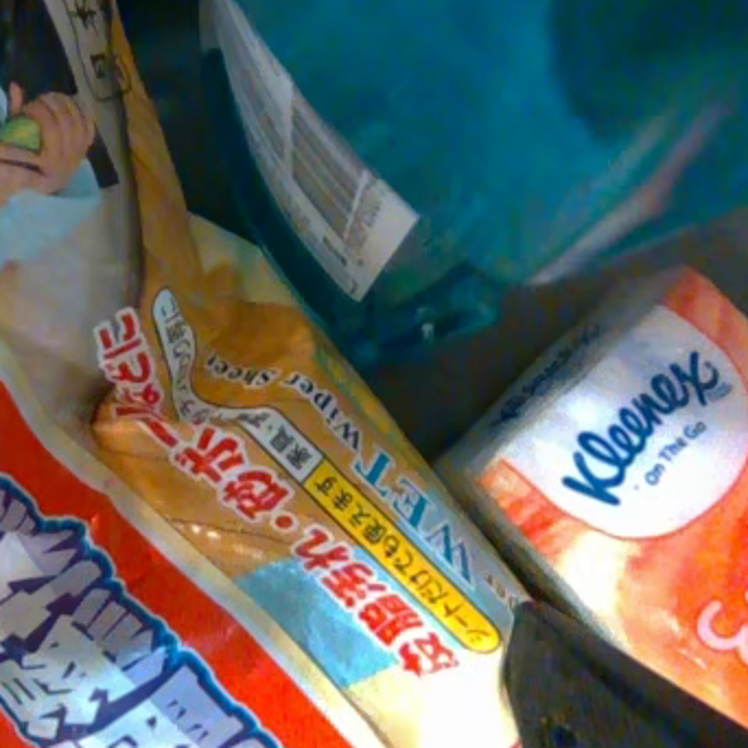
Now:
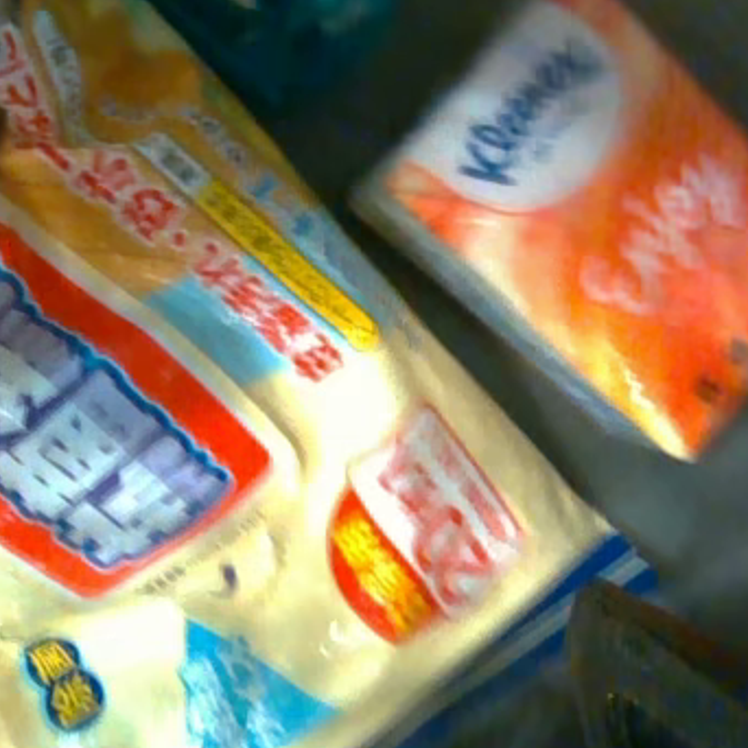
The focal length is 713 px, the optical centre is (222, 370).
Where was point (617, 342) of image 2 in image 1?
[735, 698]
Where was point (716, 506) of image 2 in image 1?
out of view
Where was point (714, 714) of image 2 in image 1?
on the gripper
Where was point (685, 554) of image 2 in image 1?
out of view
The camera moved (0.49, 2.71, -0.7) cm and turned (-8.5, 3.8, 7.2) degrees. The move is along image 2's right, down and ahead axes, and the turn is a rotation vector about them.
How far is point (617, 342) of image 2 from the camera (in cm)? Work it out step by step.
Same point in image 1: (735, 698)
Lens distortion: too large to triangulate
Estimated depth ≈ 11.9 cm
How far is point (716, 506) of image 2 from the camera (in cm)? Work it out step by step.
Same point in image 1: out of view, so can't triangulate
Estimated depth ≈ 14.9 cm
